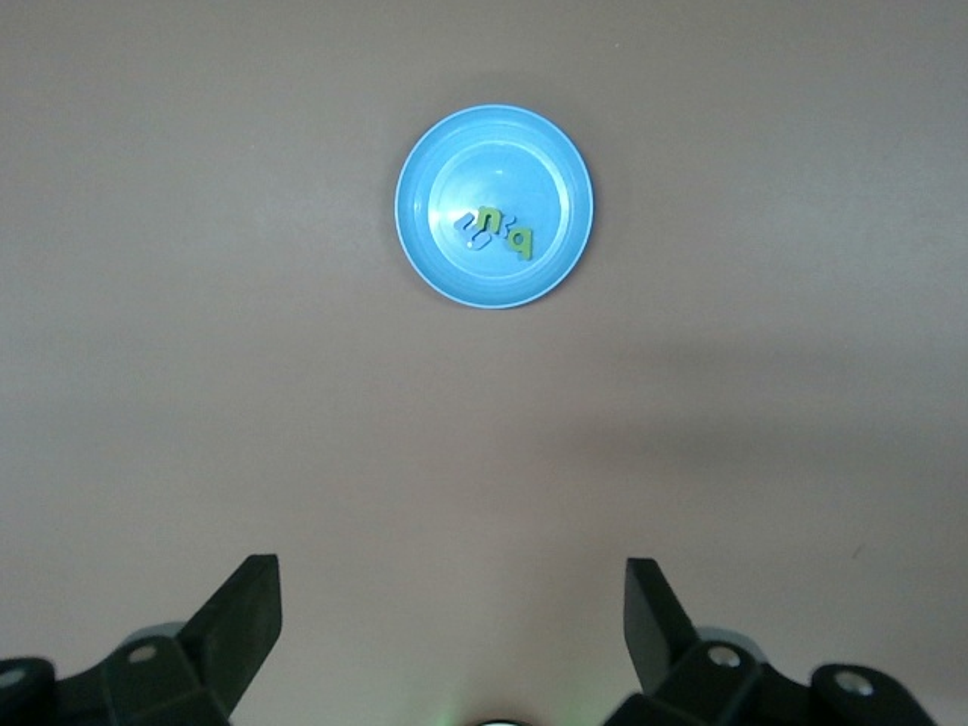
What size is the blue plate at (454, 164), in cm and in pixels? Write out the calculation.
Actual size ≈ 20.0 cm
Edge pixels: (494, 105), (494, 309)
Size in the image = 309 − 105 = 204 px
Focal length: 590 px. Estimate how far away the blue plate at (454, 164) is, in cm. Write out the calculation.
Depth = focal length × actual size / size in the image = 590 × 20.0 / 204 = 57.8 cm
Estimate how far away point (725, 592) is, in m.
0.662
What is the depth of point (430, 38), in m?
0.586
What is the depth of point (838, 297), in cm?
60.4
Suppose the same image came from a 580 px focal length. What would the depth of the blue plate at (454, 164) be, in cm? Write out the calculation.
Depth = focal length × actual size / size in the image = 580 × 20.0 / 204 = 56.9 cm
